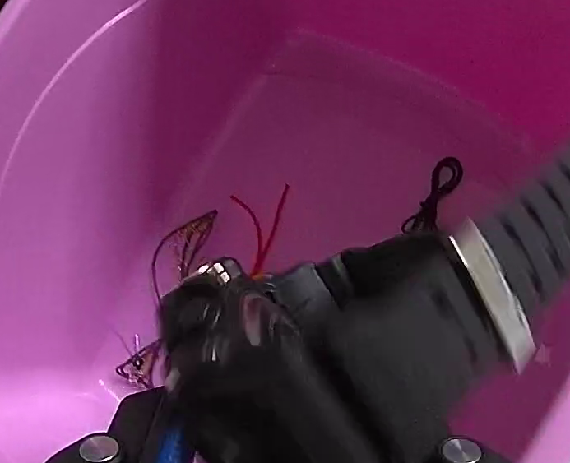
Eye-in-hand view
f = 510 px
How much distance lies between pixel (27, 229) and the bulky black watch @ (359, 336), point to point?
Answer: ~0.222m
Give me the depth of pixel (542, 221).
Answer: ~0.089m
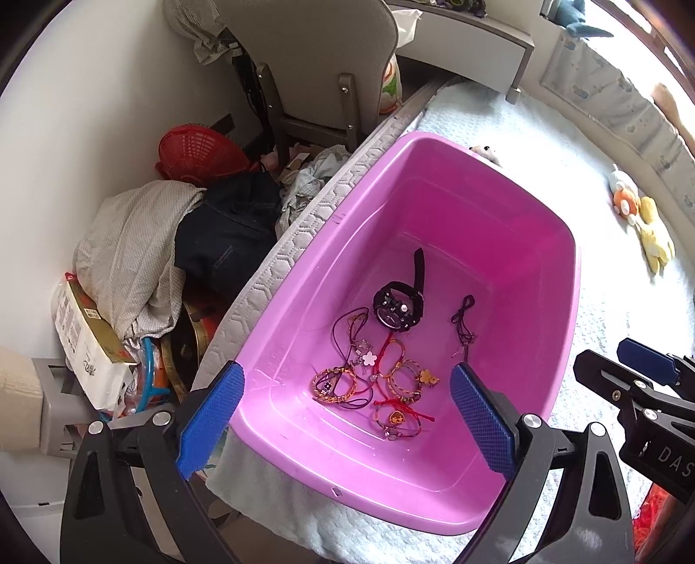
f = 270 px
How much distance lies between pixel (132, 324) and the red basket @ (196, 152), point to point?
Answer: ~0.538m
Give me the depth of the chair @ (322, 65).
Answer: ~0.451m
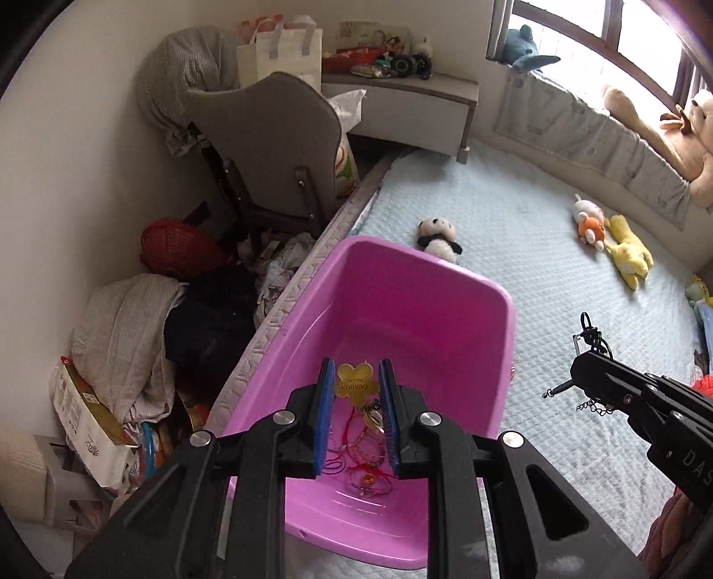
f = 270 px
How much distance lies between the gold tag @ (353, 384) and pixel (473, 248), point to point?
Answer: ~0.586m
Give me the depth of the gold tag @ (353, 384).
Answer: ~0.122m
